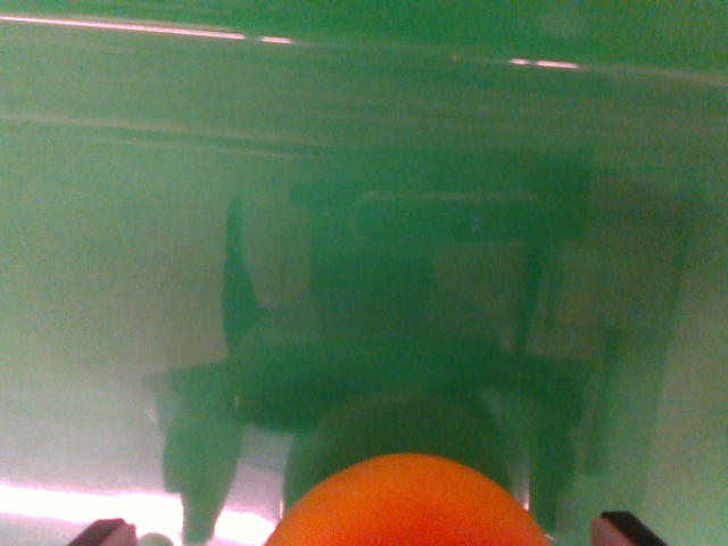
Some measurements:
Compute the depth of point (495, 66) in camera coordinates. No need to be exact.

15 centimetres

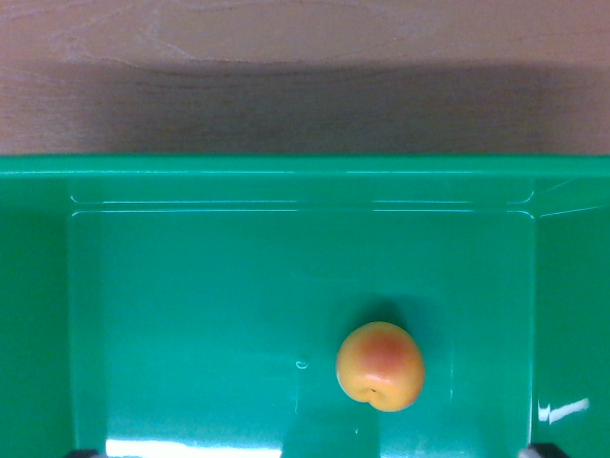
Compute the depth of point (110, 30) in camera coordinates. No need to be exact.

47 centimetres

